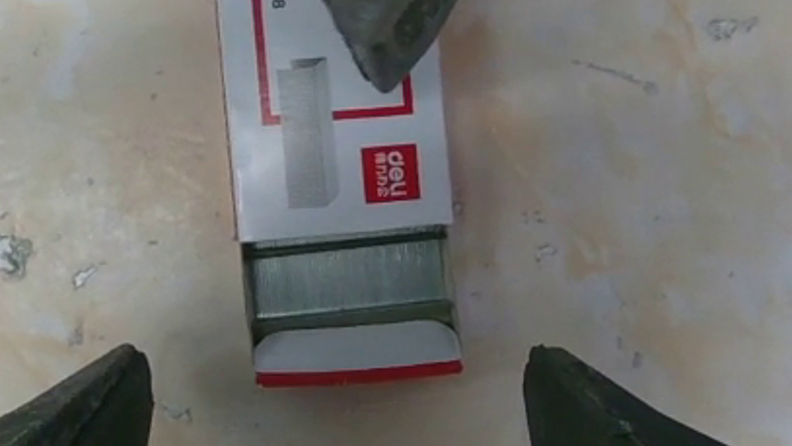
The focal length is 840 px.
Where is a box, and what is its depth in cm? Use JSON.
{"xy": [337, 145], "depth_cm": 14.9}
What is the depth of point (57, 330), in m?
0.158
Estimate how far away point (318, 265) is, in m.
0.158
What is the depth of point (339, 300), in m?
0.160
